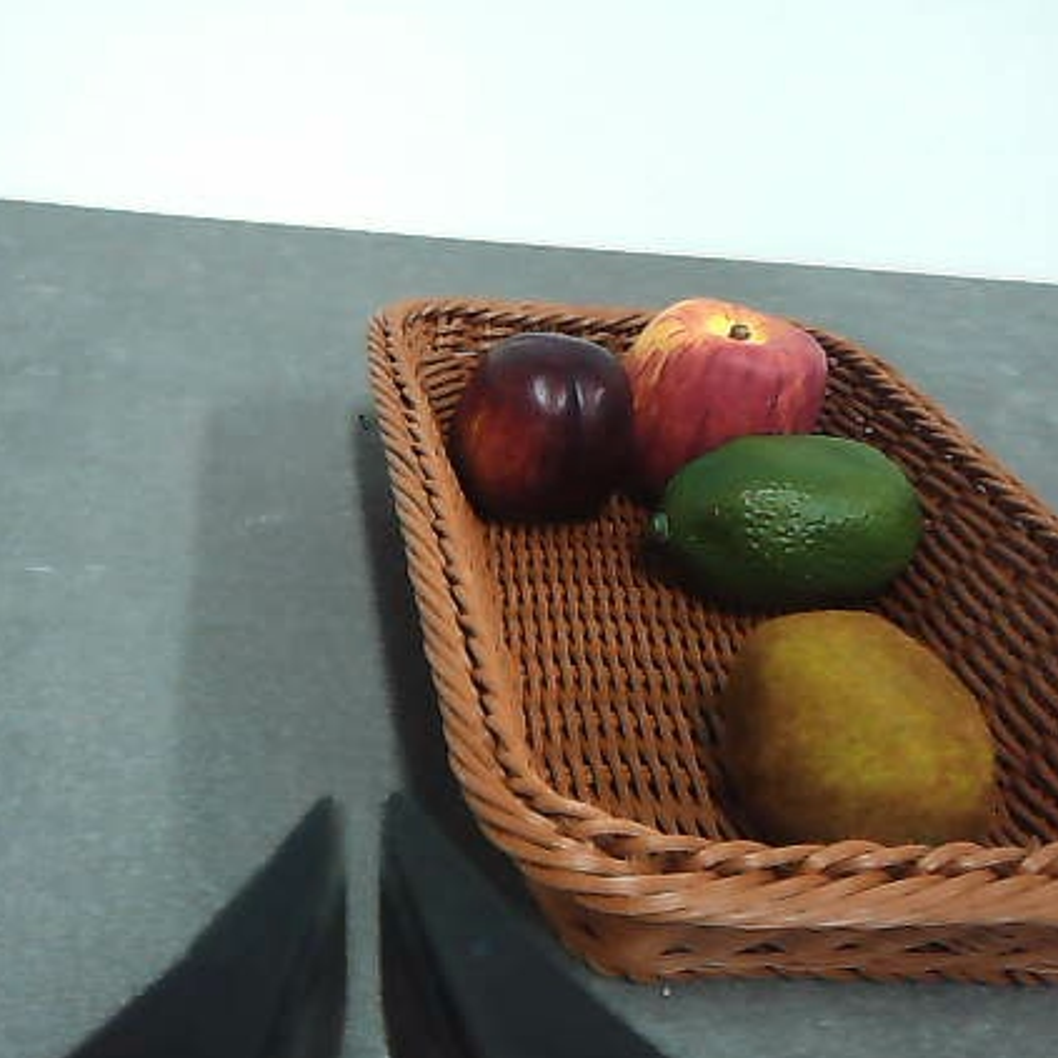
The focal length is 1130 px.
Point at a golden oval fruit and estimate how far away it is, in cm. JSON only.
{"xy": [861, 729], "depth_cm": 25.3}
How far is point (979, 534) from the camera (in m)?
0.34
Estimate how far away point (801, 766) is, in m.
0.26
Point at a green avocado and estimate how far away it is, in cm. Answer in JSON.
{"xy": [789, 518], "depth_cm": 33.9}
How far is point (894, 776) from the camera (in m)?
0.25
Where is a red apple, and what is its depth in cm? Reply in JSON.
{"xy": [724, 386], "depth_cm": 37.6}
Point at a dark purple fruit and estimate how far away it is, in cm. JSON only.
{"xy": [539, 421], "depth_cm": 37.0}
